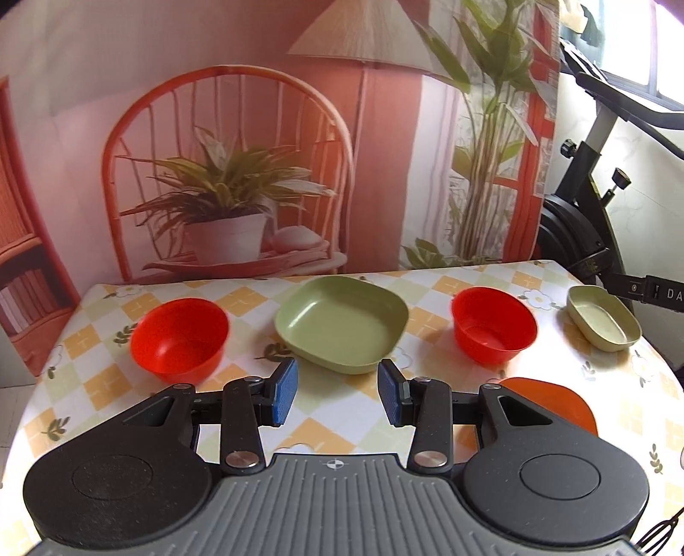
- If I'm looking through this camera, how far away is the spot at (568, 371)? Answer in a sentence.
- I'd estimate 13.2 inches.
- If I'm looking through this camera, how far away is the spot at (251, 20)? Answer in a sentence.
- I'd estimate 12.2 inches.
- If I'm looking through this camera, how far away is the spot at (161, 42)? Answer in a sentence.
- I'd estimate 11.1 inches.
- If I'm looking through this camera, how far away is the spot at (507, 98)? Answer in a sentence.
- I'd estimate 19.6 inches.
